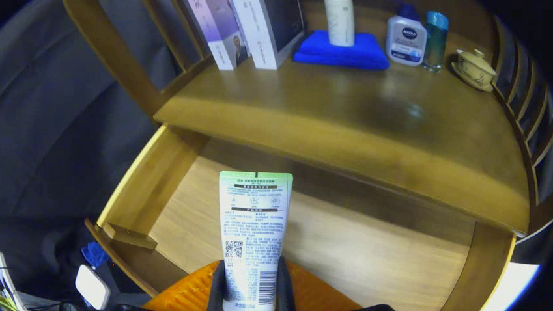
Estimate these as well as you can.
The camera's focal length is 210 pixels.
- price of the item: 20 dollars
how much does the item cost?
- 20 dollars
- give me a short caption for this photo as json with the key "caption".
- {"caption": "a gripper holding a printed package over an open wooden drawer"}
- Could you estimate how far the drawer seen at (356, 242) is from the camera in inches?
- 9.3 inches.
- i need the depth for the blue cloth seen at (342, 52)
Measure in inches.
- 10.5 inches.
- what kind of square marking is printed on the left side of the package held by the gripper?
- it's a black and white qr code.
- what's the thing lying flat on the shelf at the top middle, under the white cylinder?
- it's a folded blue cloth.
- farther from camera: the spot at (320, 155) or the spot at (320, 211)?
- The spot at (320, 211).
